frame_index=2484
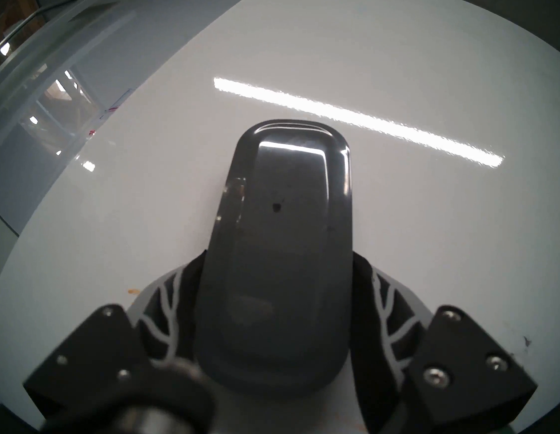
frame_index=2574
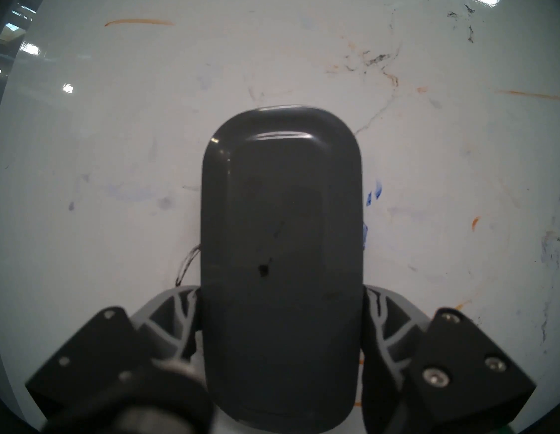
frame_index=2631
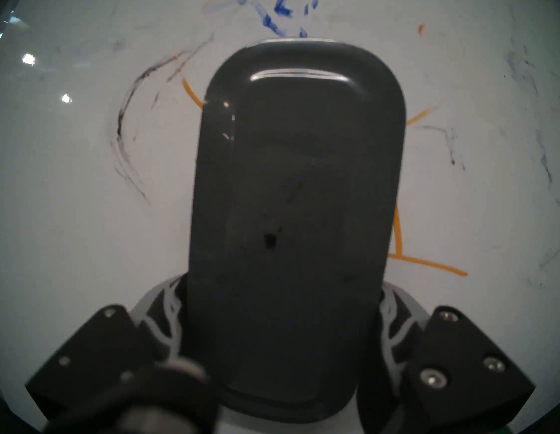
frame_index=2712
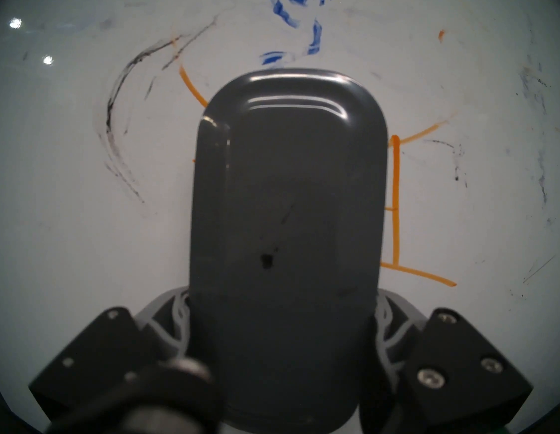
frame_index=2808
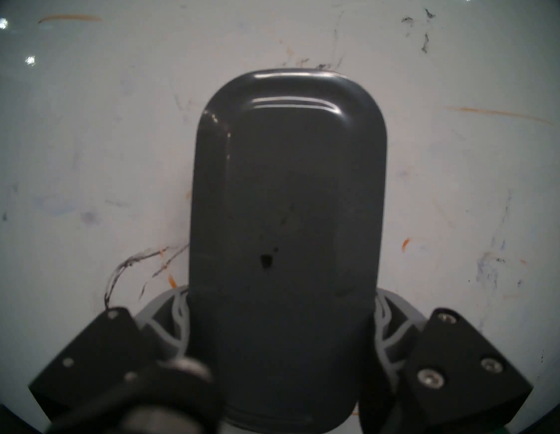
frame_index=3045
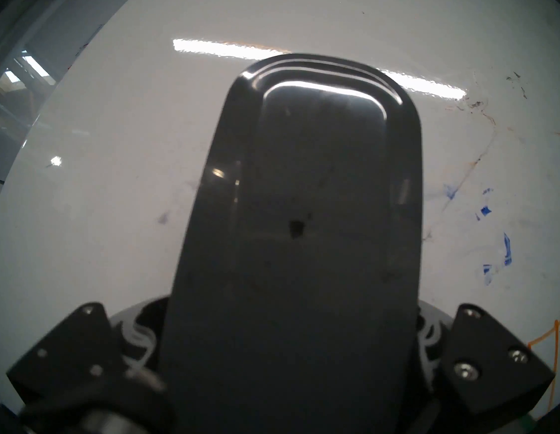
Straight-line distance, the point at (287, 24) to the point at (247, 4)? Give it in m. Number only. 0.056
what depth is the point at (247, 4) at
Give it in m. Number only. 0.215
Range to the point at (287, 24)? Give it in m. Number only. 0.205
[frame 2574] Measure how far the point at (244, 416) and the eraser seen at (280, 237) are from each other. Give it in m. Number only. 0.079
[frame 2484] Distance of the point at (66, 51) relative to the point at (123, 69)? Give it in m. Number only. 0.684
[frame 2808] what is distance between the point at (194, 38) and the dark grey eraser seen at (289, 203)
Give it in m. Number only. 0.083
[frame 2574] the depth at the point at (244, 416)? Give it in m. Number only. 0.094
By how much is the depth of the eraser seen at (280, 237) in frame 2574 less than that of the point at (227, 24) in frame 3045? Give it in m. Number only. 0.121
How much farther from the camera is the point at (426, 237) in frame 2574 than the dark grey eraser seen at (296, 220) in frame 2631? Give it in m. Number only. 0.021
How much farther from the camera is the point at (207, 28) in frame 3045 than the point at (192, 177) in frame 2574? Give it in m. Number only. 0.099
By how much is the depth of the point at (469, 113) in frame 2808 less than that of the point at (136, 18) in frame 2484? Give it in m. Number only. 0.955
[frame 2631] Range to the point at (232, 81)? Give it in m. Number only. 0.081
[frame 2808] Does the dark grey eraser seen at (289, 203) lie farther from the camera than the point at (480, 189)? No
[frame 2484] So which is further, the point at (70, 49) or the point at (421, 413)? point at (70, 49)
